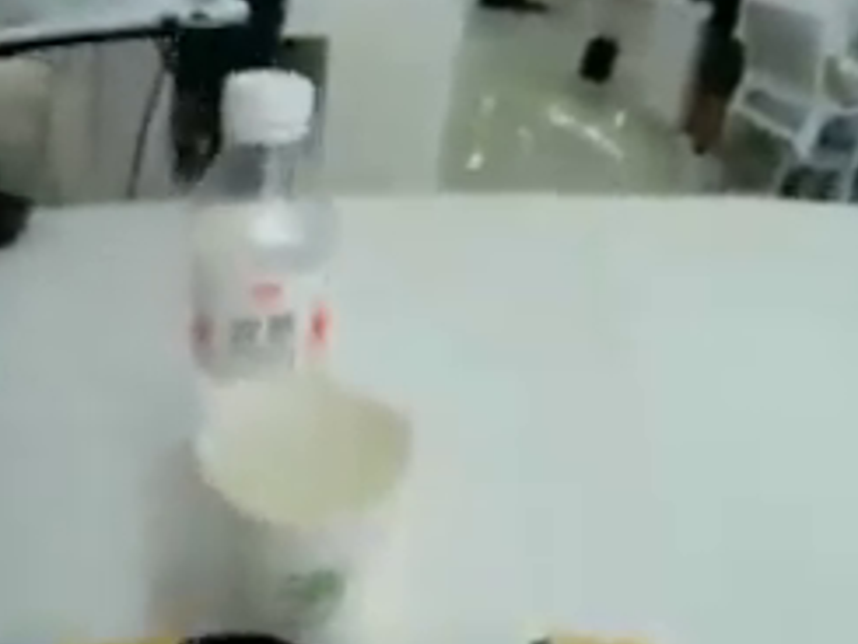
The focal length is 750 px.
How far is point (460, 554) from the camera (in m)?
0.309
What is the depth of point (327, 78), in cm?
195.4
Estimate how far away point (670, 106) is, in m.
3.902
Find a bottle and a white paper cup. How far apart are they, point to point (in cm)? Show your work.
Bottle: at (264, 229), depth ≈ 27.3 cm
White paper cup: at (302, 460), depth ≈ 24.0 cm
Difference in the image plane ≈ 8.1 cm
Depth difference = 27.3 - 24.0 = 3.3 cm
Straight-line distance = sqrt(difference in the image plane^2 + depth difference^2) = sqrt(8.1^2 + 3.3^2) = 8.7 cm
